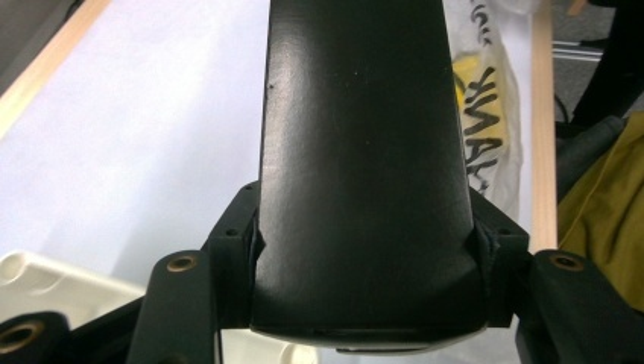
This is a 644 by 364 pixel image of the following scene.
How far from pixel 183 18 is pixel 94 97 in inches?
5.38

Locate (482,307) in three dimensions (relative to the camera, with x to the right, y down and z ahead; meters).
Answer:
(0.037, 0.029, 0.075)

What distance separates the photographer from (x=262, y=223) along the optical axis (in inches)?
3.23

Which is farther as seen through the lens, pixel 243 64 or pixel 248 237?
pixel 243 64

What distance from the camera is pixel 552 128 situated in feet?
1.00

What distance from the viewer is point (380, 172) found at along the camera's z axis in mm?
85

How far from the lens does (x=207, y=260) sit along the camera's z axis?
0.07m

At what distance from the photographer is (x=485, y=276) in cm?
7.6

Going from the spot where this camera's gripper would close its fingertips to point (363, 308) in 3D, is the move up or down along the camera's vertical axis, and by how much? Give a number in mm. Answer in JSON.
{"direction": "down", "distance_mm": 21}

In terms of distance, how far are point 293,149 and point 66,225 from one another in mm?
296

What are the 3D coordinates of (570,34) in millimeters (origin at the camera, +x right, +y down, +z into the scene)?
(939, -562, 1237)

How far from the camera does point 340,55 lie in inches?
3.78

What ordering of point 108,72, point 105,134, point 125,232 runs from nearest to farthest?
point 125,232, point 105,134, point 108,72

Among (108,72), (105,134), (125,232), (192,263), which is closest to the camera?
(192,263)

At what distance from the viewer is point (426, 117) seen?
89 mm

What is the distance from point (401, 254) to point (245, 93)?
0.965ft

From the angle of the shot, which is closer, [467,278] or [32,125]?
[467,278]

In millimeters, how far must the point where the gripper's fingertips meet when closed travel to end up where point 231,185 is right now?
199

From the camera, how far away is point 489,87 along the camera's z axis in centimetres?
22.9

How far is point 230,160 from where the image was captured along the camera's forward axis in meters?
0.30

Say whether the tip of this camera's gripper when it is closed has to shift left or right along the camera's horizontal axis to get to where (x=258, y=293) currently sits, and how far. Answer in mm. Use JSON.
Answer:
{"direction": "left", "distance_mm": 24}

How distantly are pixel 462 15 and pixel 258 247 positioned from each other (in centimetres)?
30.0

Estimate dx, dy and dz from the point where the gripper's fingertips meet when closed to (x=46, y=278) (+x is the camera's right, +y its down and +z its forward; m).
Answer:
(-0.176, 0.051, 0.084)

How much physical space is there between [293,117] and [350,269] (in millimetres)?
43

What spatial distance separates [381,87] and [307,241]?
48mm

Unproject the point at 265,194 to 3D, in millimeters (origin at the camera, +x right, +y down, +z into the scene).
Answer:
(-15, 3, 84)

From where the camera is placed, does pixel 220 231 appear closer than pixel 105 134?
Yes
